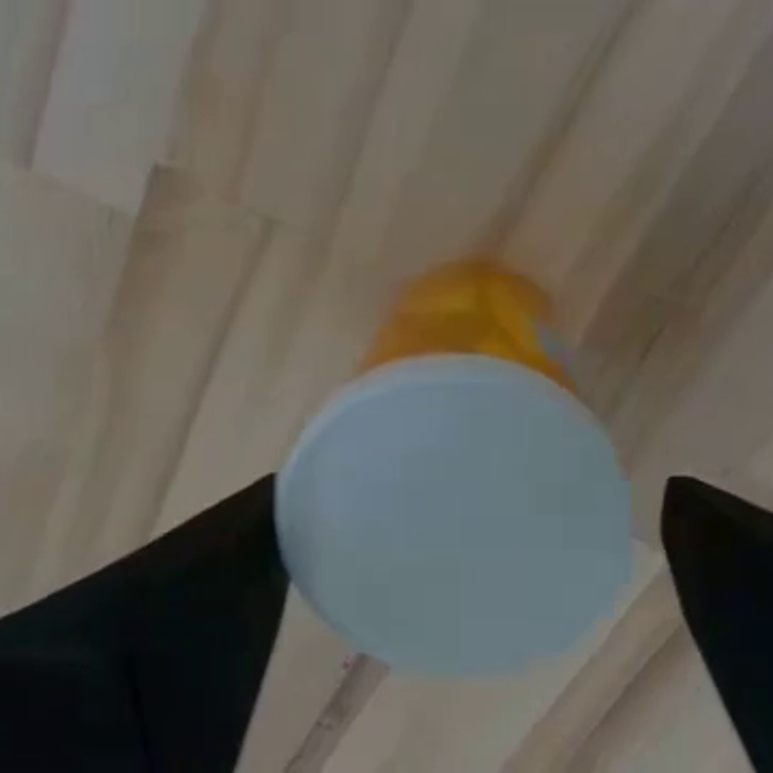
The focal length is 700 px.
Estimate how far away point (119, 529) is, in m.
0.17
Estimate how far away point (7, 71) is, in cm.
12.7
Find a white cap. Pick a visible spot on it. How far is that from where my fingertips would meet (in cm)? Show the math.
Where the fingertips would meet: pixel (494, 514), depth ≈ 11.0 cm
White cap: pixel (456, 486), depth ≈ 8.2 cm
Ahead = object depth - fingertip depth = 8.2 - 11.0 = -2.8 cm
Right of the fingertips ≈ -0.7 cm
Down from the fingertips ≈ -0.8 cm
Distance = sqrt(ahead^2 + right^2 + down^2) = sqrt((-2.8)^2 + (-0.7)^2 + (-0.8)^2) = 3.0 cm
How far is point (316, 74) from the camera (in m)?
0.12
